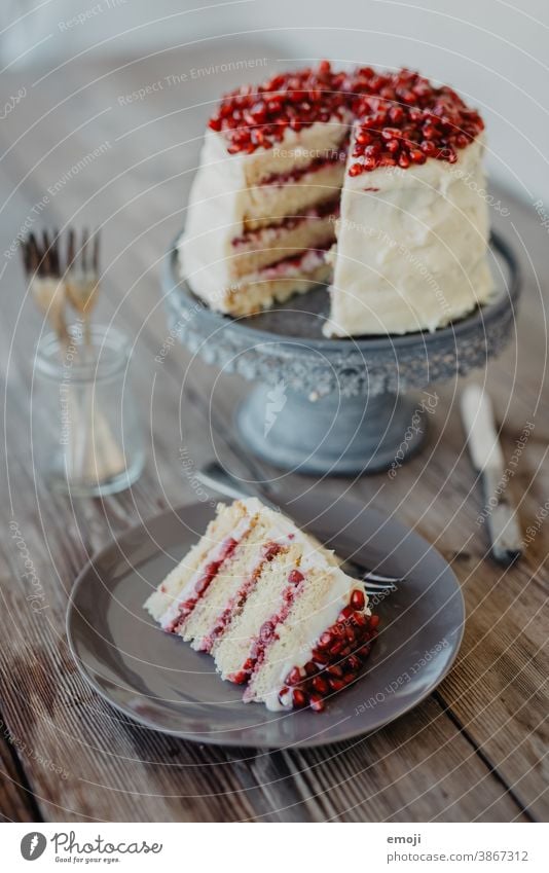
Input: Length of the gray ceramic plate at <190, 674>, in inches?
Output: Maybe 8.0in.
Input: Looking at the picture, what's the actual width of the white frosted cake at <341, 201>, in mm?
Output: Somewhere near 188mm.
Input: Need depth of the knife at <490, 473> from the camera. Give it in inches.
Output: Roughly 32.9in.
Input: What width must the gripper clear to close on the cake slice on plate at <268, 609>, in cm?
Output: My estimate is 8.4cm.
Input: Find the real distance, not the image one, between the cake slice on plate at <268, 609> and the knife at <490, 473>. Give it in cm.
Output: They're about 20.6cm apart.
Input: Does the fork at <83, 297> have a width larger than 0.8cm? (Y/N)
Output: Y
